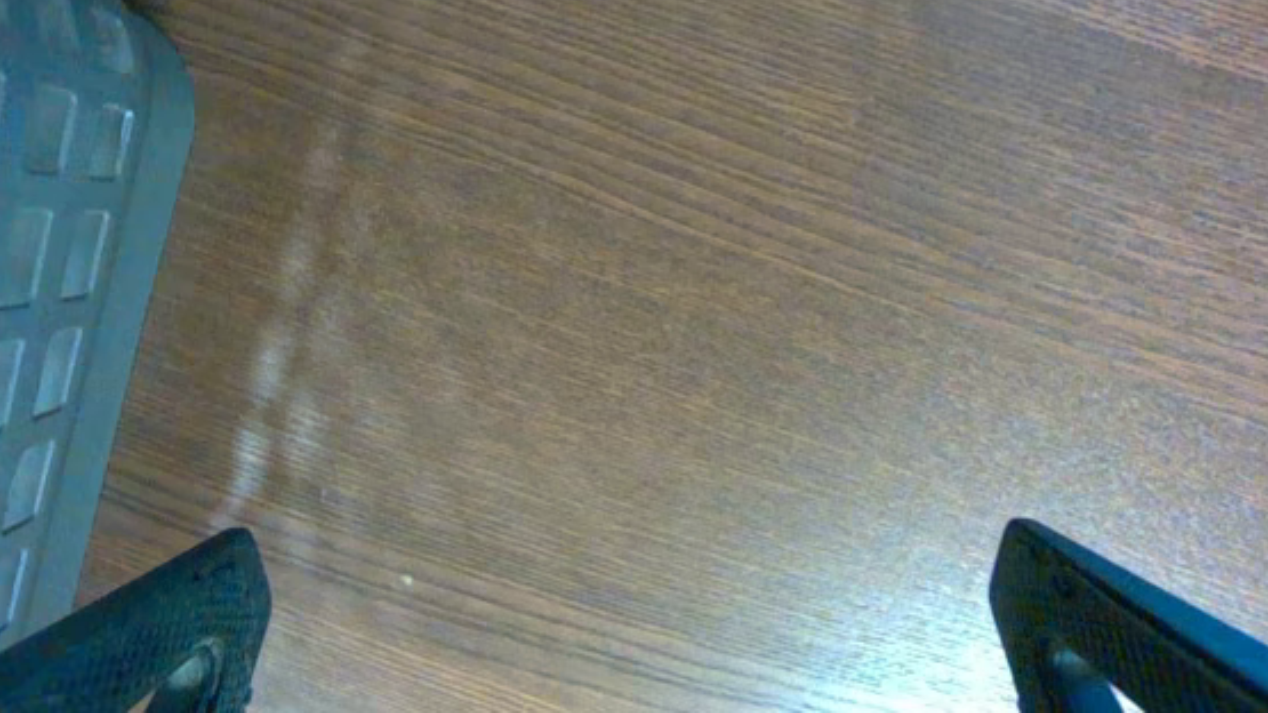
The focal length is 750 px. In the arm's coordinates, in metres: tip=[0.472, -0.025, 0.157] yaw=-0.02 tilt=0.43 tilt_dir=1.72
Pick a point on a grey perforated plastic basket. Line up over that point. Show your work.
Grey perforated plastic basket: at (46, 85)
Going straight down, the gripper lands at: (666, 383)
Error right in the picture ≈ -0.153 m
Error up in the picture ≈ 0.082 m
Picture right, in the arm's axes = (cos(yaw), sin(yaw)) = (cos(-0.02), sin(-0.02)) = (1.000, -0.020)
Picture up, in the arm's axes = (-sin(yaw), cos(yaw)) = (0.020, 1.000)
Move = error right · picture right + error up · picture up = -0.153 · (1.000, -0.020) + 0.082 · (0.020, 1.000) = (-0.151, 0.085) m
New position = tip + move = (0.472, -0.025) + (-0.151, 0.085) = (0.321, 0.060) m
Distance to move = √((-0.151)² + 0.085²) = 0.173 m
Lined up before the move (within 0.02 m)? 0.173 ≥ 0.02, so no
